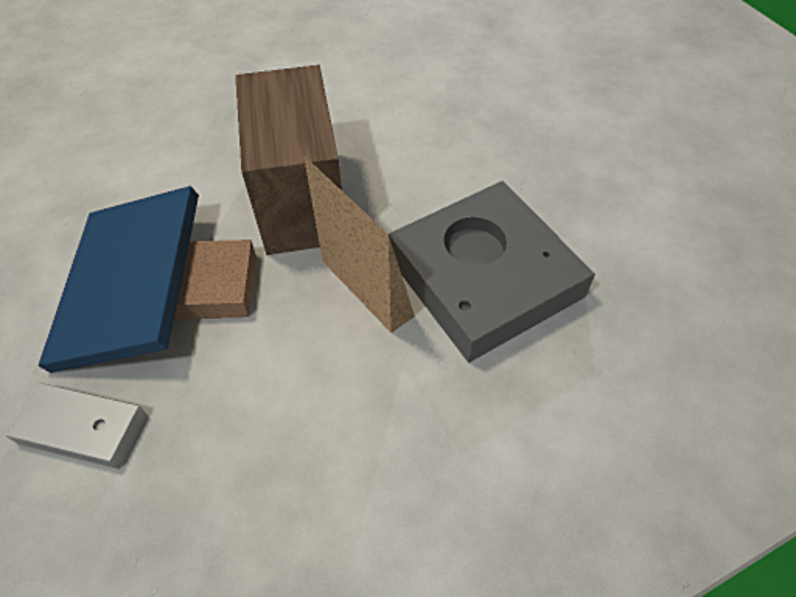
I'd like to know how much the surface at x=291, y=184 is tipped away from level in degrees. 90 deg
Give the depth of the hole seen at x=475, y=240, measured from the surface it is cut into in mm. 12mm
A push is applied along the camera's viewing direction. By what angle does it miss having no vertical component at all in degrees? 56 deg
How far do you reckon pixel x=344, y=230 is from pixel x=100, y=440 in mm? 175mm
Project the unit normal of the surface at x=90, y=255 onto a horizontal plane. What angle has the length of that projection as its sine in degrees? 17 deg
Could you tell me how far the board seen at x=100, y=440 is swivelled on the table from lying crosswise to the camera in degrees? 13 deg
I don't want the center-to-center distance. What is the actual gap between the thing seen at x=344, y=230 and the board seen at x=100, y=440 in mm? 142mm
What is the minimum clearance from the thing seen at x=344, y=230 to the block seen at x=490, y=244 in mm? 10mm
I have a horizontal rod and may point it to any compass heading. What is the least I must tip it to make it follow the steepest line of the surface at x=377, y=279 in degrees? 90 deg
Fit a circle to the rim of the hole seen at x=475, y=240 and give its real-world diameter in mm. 40mm
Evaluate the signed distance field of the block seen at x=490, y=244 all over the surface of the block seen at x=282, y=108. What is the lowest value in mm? 31mm
